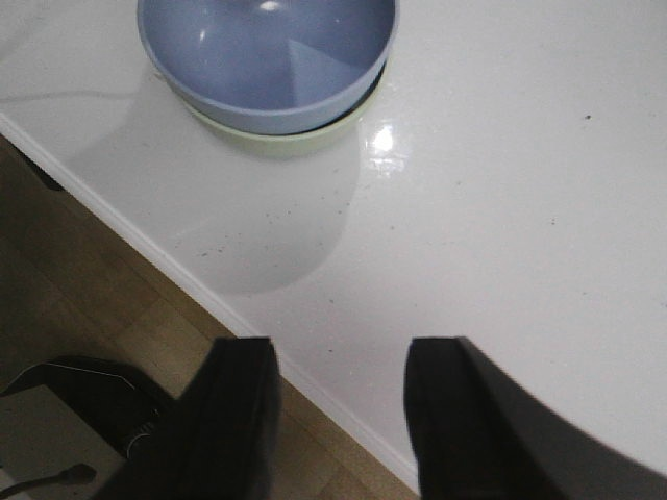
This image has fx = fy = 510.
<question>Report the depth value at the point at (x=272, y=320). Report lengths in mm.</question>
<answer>Its depth is about 300 millimeters.</answer>
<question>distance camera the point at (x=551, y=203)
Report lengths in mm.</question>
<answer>Somewhere near 342 millimeters.</answer>
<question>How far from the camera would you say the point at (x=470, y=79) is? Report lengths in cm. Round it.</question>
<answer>About 38 centimeters from the camera.</answer>
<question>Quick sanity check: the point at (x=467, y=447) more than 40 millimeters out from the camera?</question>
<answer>yes</answer>
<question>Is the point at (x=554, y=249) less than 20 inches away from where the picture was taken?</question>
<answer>yes</answer>
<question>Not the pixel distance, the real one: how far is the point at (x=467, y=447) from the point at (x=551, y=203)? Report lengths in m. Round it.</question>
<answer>I'd say 0.30 meters.</answer>
